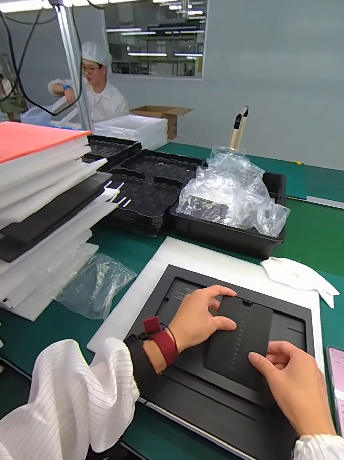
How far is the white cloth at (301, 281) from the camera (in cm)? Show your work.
Endpoints: (263, 260), (337, 295)
True span ≈ 18.8 cm
Span in pixels = √((337 - 263)² + (295 - 260)²) = 82 px
Focal length ≈ 220 px
Distance = focal length × true span / span in pixels = 220 × 18.8 / 82 = 50.4 cm
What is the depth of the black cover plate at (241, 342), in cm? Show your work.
Endpoints: (252, 302), (230, 379)
True span ≈ 12.8 cm
Span in pixels = √((252 - 230)² + (379 - 302)²) = 80 px
Distance = focal length × true span / span in pixels = 220 × 12.8 / 80 = 35.2 cm
